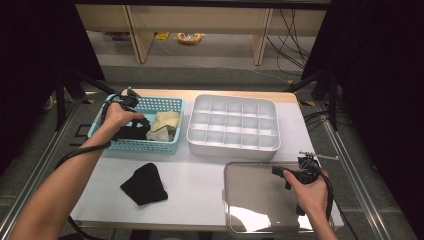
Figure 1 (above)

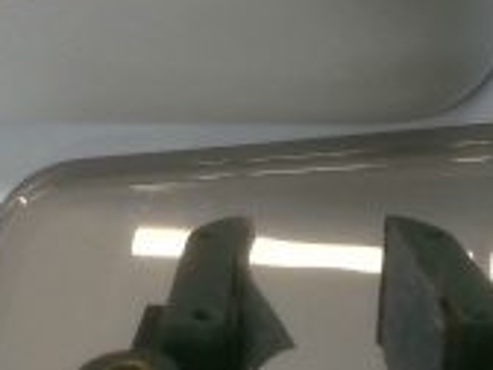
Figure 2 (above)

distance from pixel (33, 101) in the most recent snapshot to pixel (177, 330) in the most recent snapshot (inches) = 7
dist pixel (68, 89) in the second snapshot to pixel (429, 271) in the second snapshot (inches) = 6
